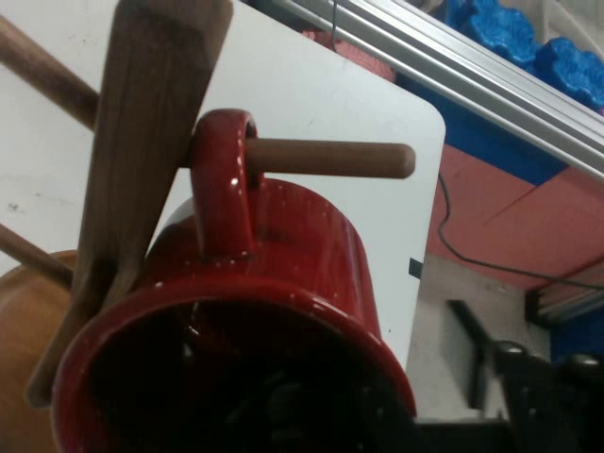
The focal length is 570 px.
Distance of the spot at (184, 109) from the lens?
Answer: It's 13.2 centimeters away.
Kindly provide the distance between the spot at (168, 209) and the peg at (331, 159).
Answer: Estimated: 32.5 centimeters.
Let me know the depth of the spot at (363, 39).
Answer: Roughly 77.9 centimeters from the viewpoint.
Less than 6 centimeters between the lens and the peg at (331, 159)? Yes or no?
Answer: no
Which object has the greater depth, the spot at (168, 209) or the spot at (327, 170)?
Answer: Probably the spot at (168, 209).
